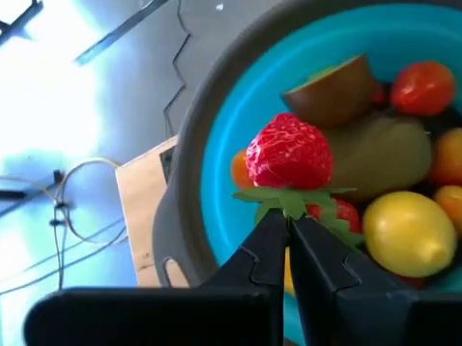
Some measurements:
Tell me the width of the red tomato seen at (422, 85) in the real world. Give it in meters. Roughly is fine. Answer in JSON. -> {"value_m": 0.03}
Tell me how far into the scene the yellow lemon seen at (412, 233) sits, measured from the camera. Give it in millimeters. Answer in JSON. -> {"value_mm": 147}
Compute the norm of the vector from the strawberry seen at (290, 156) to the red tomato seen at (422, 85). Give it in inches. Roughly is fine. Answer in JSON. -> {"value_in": 4}
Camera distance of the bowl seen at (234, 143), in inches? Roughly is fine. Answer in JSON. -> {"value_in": 8}
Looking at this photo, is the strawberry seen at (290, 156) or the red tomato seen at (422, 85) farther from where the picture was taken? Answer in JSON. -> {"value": "red tomato"}
